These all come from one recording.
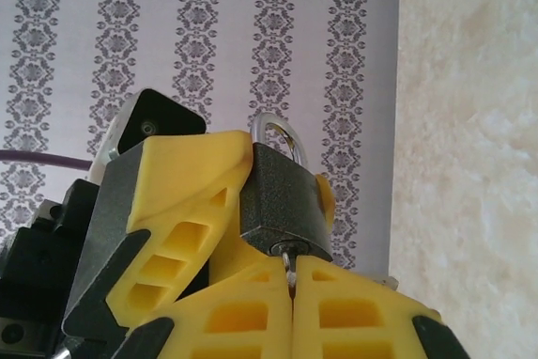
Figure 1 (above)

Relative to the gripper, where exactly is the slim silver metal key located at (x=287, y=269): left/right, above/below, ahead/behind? Left by 0.0 in; up by 0.4 in; back by 0.3 in.
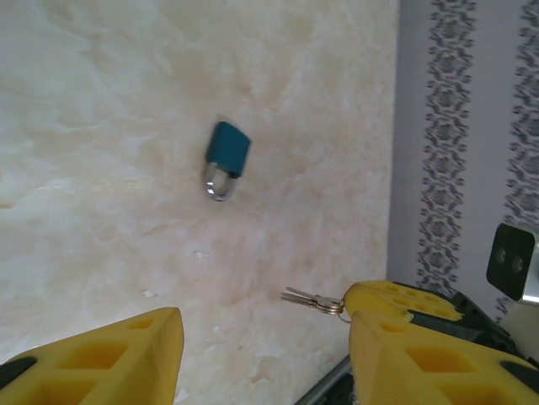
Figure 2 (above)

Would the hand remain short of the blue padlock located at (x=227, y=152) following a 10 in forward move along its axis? No.
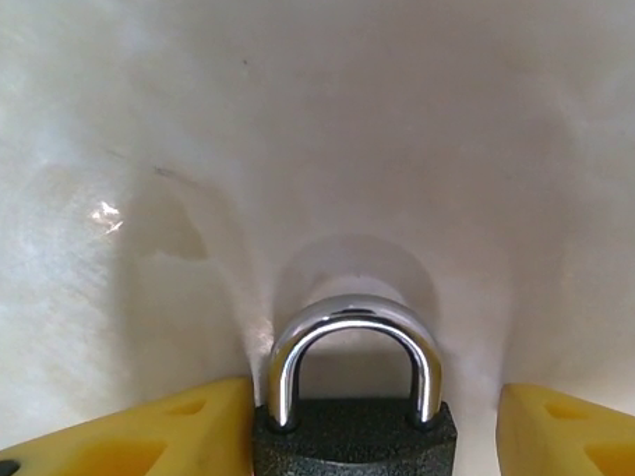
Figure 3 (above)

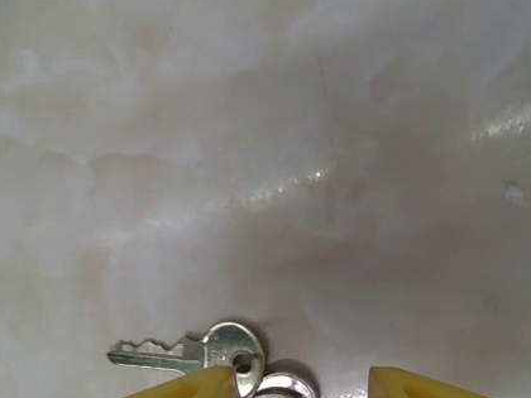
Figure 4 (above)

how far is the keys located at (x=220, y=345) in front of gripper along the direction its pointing About 1.1 in.
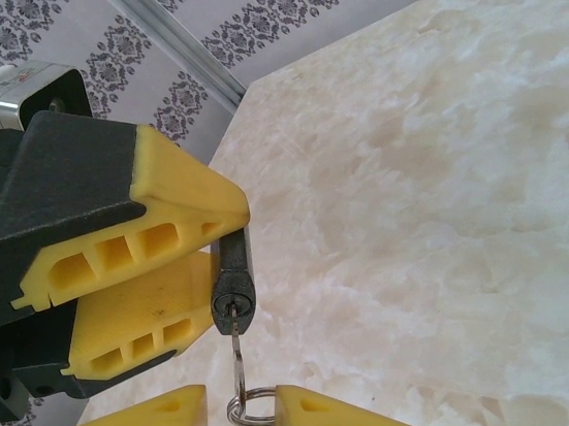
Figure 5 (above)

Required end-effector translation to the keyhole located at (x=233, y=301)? Left by 0.1 in; up by 0.3 in; forward by 1.3 in.
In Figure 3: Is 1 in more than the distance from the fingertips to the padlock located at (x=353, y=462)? Yes.
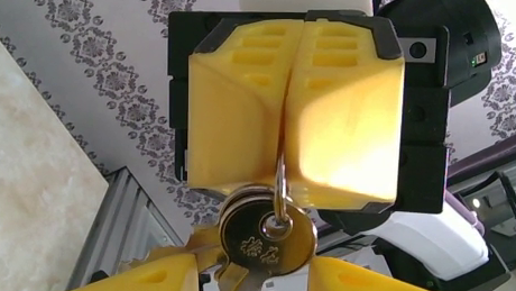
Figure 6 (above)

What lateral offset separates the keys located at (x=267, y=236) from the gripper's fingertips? Right by 0.1 in.
